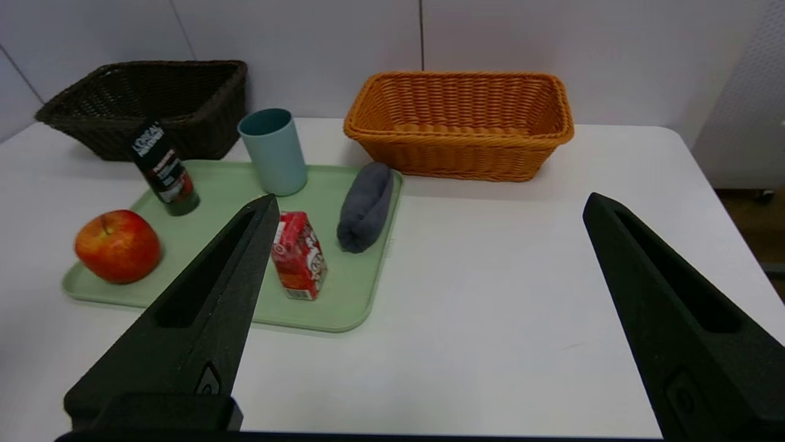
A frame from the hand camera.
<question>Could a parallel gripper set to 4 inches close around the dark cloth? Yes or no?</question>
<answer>yes</answer>
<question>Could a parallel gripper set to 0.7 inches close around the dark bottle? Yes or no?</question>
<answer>no</answer>
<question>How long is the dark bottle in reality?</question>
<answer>4.6 inches</answer>
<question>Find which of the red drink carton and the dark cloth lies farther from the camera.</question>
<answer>the dark cloth</answer>
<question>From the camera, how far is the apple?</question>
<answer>16.7 inches</answer>
